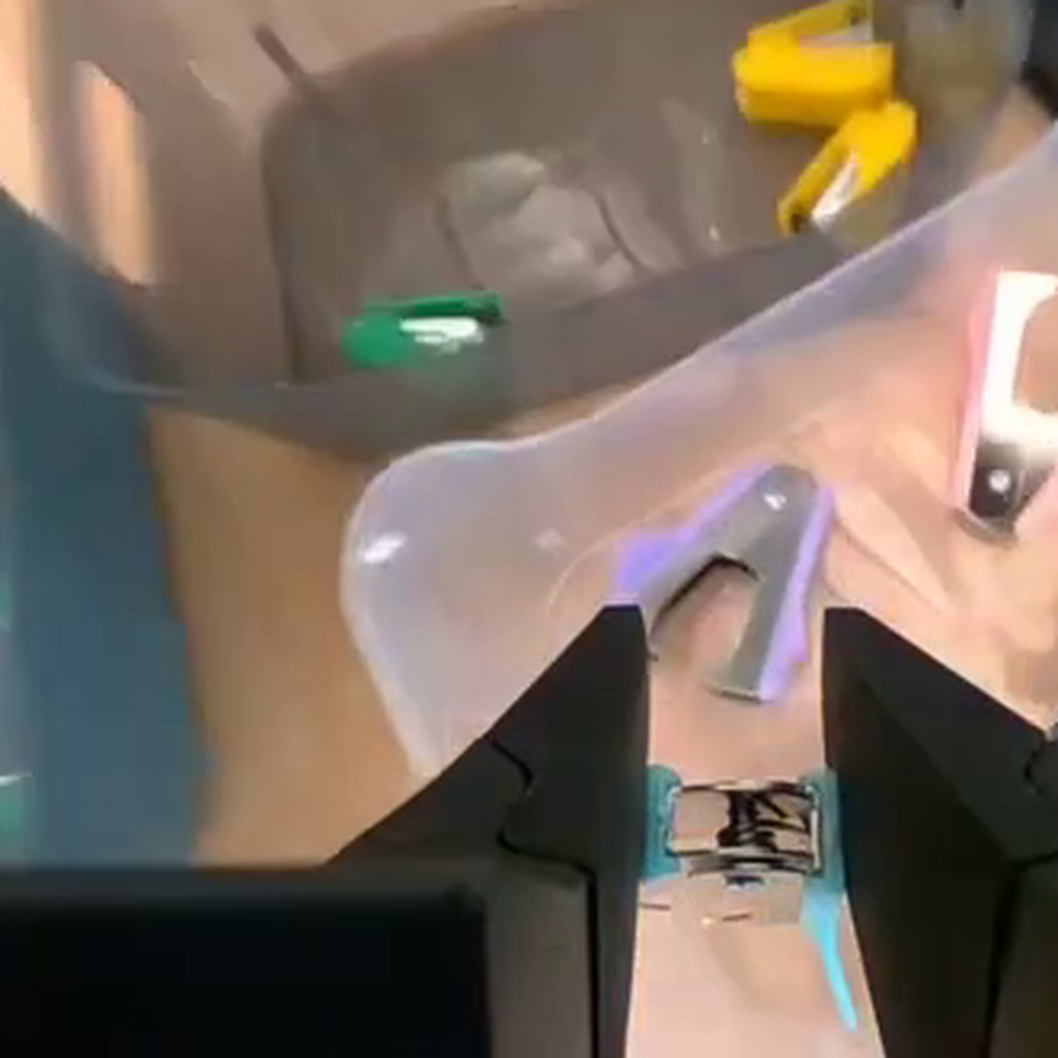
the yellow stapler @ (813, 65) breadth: 1.5 inches
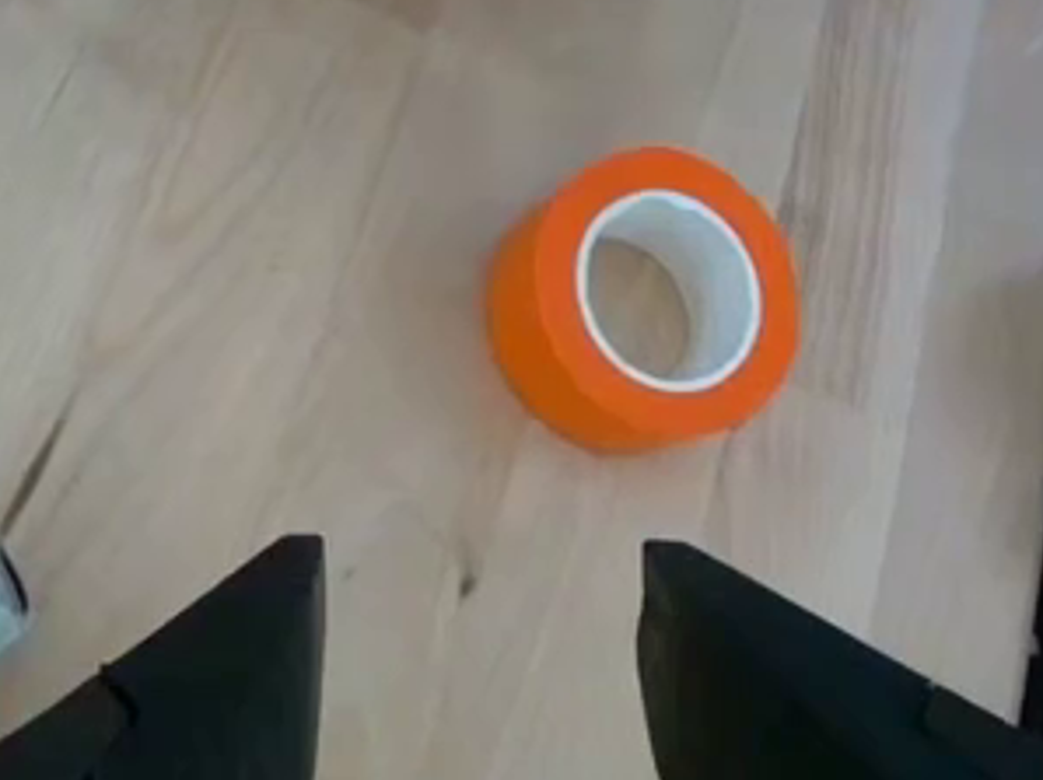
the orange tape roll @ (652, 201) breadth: 2.6 inches
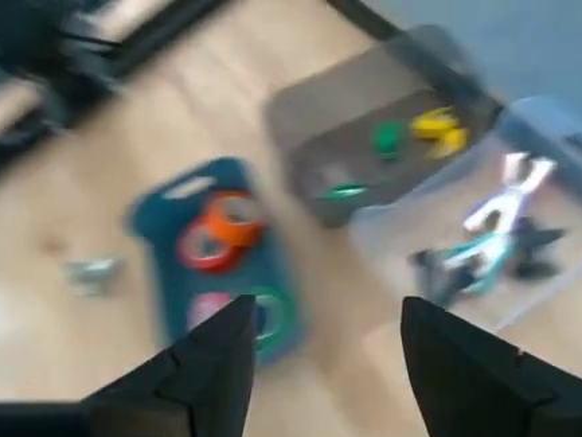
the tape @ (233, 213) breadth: 2.3 inches
